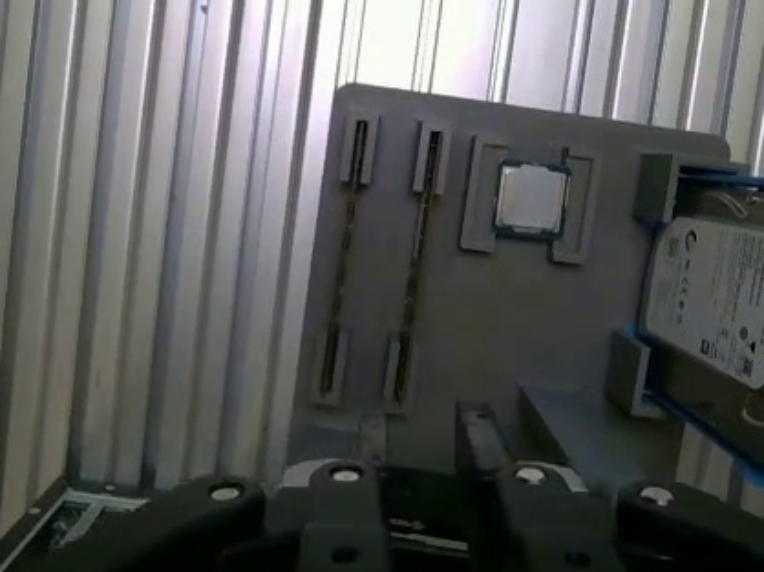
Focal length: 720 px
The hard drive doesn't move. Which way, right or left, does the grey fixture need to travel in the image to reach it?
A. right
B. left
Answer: A.
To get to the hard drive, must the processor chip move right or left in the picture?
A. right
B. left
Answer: A.
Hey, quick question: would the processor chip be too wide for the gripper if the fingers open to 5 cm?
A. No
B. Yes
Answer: A.
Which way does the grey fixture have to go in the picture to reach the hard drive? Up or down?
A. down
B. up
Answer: A.
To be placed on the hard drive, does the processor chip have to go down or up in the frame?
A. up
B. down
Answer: B.
